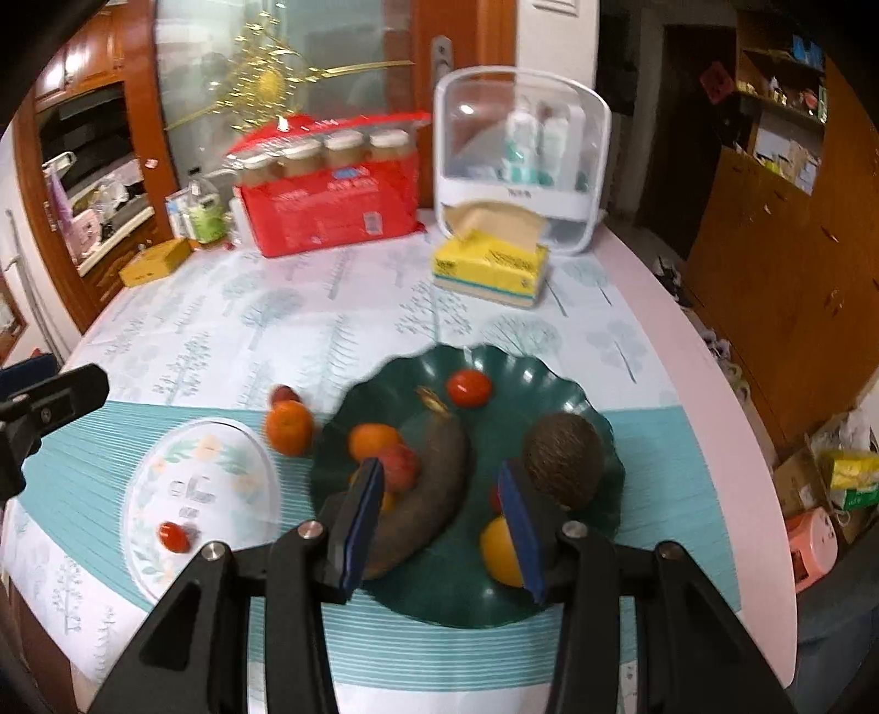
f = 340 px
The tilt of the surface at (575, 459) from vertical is 67°.
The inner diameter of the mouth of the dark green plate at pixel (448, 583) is 22.6 cm.
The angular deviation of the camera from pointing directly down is 45°.
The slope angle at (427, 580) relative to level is 20°.
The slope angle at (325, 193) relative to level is 85°.
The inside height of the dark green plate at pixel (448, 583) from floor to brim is 2.0 cm.
